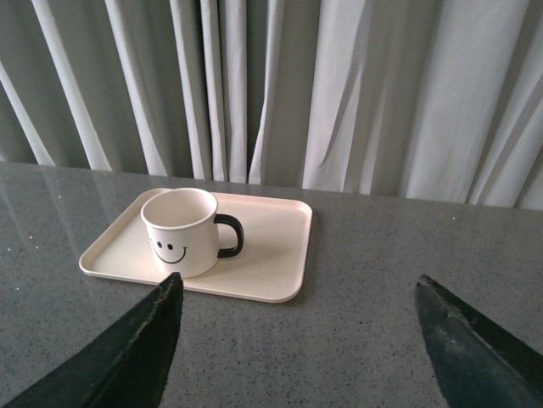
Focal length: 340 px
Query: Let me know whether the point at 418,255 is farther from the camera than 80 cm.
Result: nope
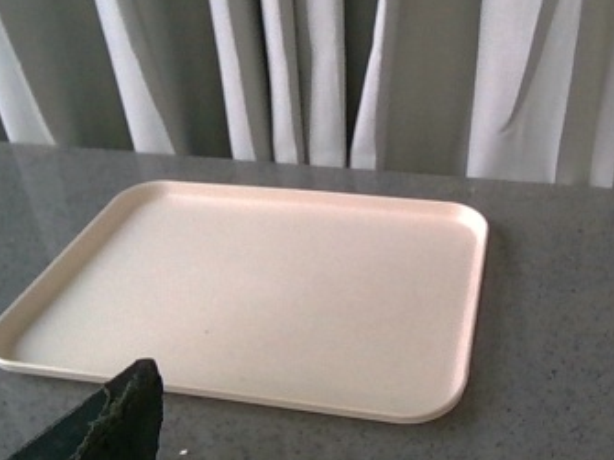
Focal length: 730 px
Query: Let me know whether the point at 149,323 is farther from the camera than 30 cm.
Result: yep
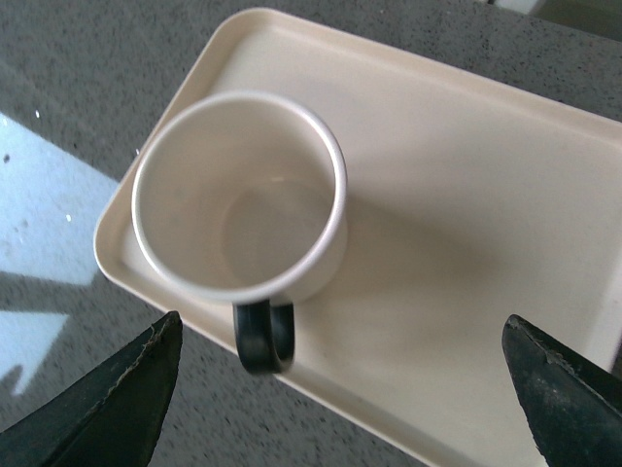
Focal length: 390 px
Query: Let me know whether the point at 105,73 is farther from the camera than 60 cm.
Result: nope
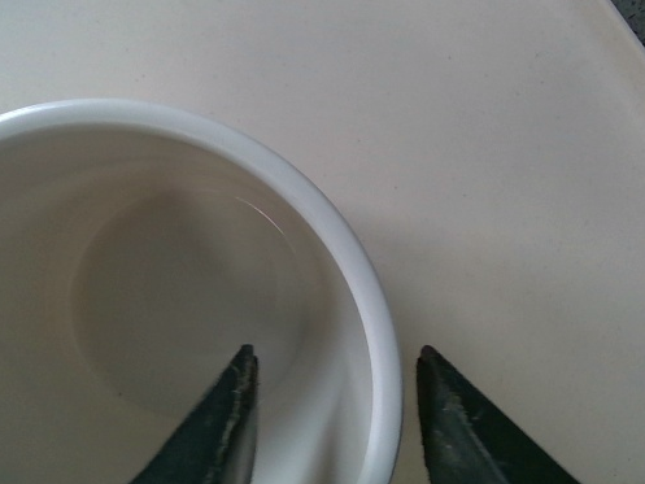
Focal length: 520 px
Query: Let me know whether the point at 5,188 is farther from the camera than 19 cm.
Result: nope
